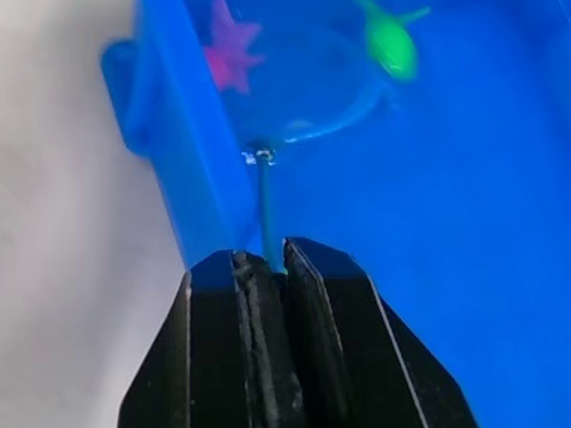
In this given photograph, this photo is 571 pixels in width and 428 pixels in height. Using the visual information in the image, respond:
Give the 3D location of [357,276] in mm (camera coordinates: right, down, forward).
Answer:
(9, 8, 76)

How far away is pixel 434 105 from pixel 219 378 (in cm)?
19.5

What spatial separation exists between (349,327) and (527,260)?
0.18 m

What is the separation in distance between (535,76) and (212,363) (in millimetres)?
241

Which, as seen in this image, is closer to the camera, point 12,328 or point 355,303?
point 355,303

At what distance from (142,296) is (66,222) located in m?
0.03

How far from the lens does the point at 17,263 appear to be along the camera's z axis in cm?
16.8

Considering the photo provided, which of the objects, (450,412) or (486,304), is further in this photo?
(486,304)

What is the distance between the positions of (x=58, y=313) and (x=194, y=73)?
0.08 m

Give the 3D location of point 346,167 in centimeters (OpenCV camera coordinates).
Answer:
(2.1, -1.6, 21.1)

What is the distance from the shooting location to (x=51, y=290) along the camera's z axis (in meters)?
0.17

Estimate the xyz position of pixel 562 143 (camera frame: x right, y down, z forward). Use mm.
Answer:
(114, -29, 255)

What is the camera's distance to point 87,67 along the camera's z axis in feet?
0.64

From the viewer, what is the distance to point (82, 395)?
0.527 feet

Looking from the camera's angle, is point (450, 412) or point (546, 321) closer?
point (450, 412)

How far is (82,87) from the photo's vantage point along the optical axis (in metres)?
0.19

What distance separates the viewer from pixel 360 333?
0.07 meters

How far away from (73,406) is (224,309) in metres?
0.11

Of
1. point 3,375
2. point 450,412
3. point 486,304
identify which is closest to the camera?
point 450,412

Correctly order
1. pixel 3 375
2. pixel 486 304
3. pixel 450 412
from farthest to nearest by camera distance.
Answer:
pixel 486 304
pixel 3 375
pixel 450 412

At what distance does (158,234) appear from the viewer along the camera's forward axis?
18.5cm

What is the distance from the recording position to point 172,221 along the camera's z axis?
186 millimetres

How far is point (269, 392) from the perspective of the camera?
6.3 cm
